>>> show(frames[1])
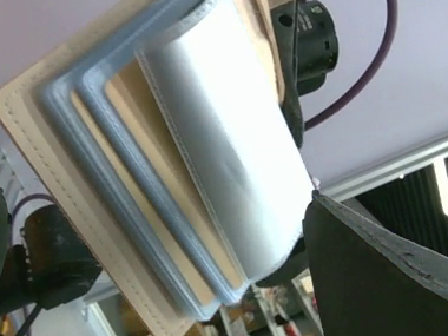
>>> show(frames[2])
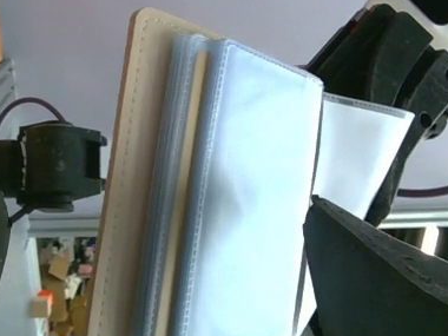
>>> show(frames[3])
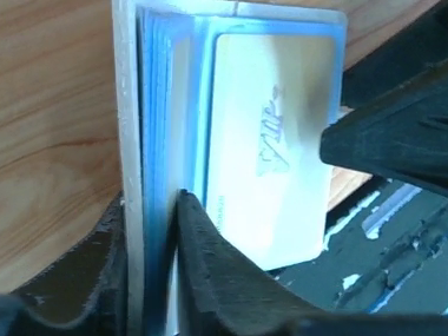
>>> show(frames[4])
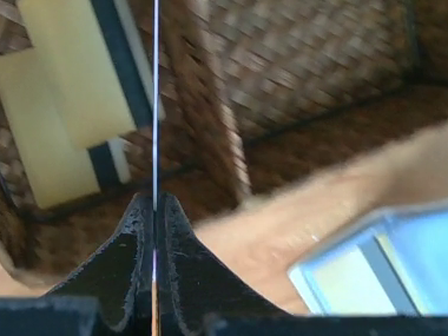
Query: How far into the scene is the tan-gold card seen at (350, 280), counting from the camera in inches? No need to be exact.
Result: 14 inches.
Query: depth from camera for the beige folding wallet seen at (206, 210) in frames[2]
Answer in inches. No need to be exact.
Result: 6 inches.
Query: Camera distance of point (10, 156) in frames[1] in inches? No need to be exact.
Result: 30 inches.
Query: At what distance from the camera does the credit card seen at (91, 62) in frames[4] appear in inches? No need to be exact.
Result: 10 inches.
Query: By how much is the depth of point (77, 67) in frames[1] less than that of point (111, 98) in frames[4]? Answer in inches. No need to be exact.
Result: 6 inches.
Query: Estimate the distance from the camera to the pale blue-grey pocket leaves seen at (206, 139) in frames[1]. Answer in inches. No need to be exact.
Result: 6 inches.
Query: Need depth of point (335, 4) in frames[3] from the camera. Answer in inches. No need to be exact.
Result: 8 inches.
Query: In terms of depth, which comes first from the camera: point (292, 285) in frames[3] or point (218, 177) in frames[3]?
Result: Point (218, 177) in frames[3].
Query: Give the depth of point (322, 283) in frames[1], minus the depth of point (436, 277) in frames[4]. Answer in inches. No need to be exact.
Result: -8 inches.
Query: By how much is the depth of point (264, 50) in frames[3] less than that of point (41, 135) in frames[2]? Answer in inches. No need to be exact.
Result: 12 inches.
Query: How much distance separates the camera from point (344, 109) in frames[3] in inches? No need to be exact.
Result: 9 inches.
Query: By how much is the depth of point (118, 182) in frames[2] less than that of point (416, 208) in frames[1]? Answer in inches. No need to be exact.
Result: 188 inches.
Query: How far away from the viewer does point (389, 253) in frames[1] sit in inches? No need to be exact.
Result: 4 inches.
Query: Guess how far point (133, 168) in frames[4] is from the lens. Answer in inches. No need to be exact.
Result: 11 inches.
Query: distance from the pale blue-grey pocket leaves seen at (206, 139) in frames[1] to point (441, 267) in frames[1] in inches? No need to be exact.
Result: 3 inches.
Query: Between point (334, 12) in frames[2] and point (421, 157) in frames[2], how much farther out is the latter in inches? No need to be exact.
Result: 5 inches.
